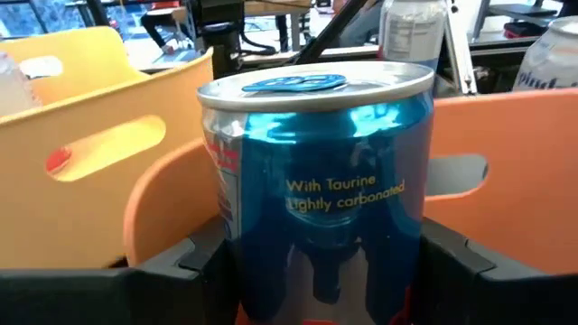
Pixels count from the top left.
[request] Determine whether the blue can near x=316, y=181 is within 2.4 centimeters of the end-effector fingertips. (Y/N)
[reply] N
